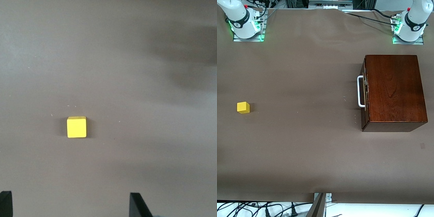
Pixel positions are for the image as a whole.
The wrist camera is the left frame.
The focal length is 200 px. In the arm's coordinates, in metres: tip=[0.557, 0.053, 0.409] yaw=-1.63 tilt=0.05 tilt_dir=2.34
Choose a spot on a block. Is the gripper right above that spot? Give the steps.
Block: pixel (77, 127)
Where the gripper would land: (85, 126)
Error right in the picture ≈ -0.022 m
Error up in the picture ≈ -0.003 m
Picture right, in the arm's axes = (cos(yaw), sin(yaw)) = (cos(-1.63), sin(-1.63)) = (-0.059, -0.998)
Picture up, in the arm's axes = (-sin(yaw), cos(yaw)) = (0.998, -0.059)
Move = error right × picture right + error up × picture up = -0.022 × (-0.059, -0.998) + (-0.003) × (0.998, -0.059) = (-0.002, 0.022) m
Goal = tip + move = (0.557, 0.053) + (-0.002, 0.022) = (0.555, 0.075) m
Distance to move = √((-0.002)² + 0.022²) = 0.022 m
Lined up (within 0.02 m)? 0.022 ≥ 0.02, so no
